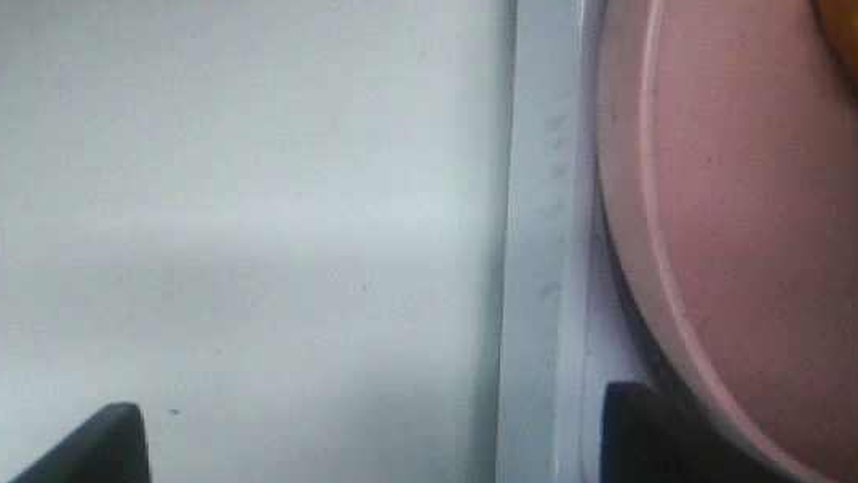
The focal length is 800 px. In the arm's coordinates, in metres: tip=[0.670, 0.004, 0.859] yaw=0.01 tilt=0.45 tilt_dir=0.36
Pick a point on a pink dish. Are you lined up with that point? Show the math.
Pink dish: at (748, 205)
Going straight down, the gripper lands at: (197, 282)
Error right in the picture: about 0.125 m
Error up in the picture: about 0.023 m
Picture right, in the arm's axes = (cos(yaw), sin(yaw)) = (cos(0.01), sin(0.01)) = (1.000, 0.010)
Picture up, in the arm's axes = (-sin(yaw), cos(yaw)) = (-0.010, 1.000)
Move = error right * picture right + error up * picture up = 0.125 * (1.000, 0.010) + 0.023 * (-0.010, 1.000) = (0.125, 0.024) m
Goal = tip + move = (0.670, 0.004) + (0.125, 0.024) = (0.795, 0.028) m
Length of the move = sqrt(0.125^2 + 0.024^2) = 0.127 m
Lined up (within 0.02 m)? 0.127 >= 0.02, so no
